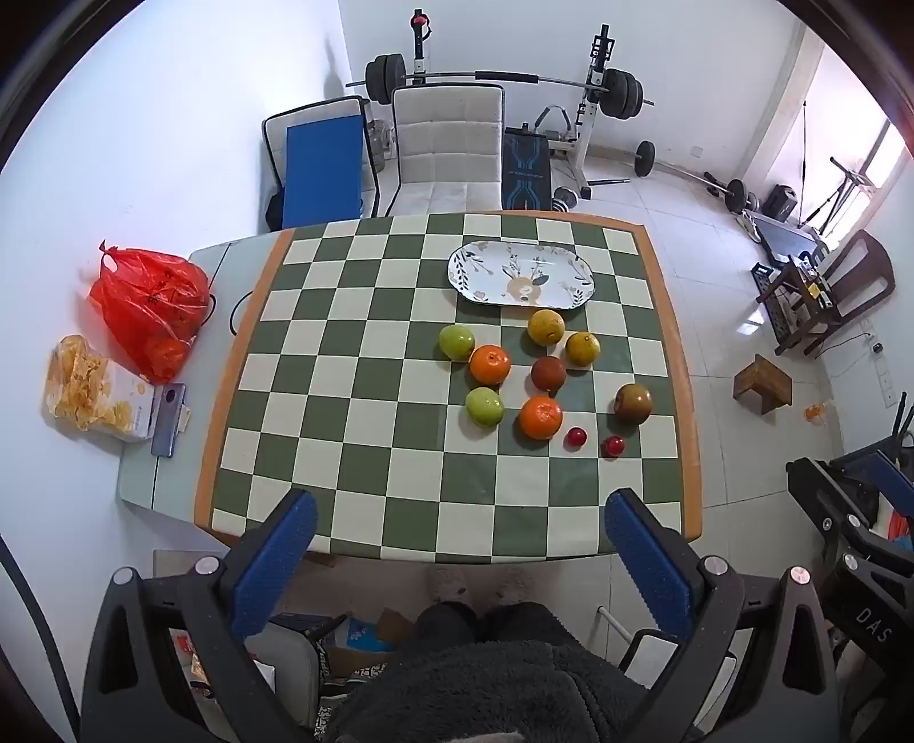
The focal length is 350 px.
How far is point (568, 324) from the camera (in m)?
0.601
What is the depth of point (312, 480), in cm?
50.1
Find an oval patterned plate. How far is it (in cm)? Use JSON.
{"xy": [563, 286], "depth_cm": 62.4}
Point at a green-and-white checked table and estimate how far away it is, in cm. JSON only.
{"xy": [355, 458], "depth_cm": 51.4}
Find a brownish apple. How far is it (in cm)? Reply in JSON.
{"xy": [633, 402], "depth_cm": 49.0}
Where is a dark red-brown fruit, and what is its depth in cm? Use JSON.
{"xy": [549, 373], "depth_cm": 51.4}
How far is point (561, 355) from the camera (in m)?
0.578
